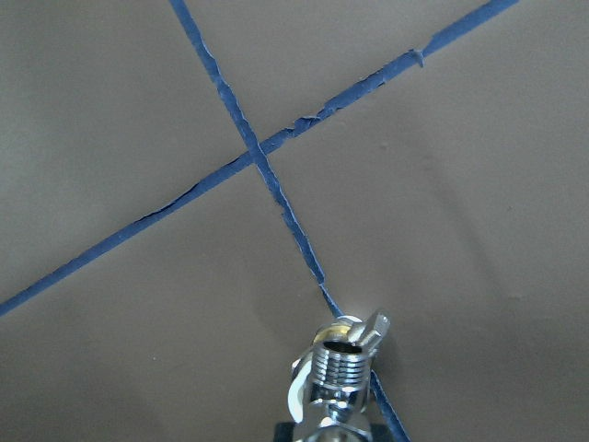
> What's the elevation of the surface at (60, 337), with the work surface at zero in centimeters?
About 0.0 cm
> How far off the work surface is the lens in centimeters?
About 29.3 cm
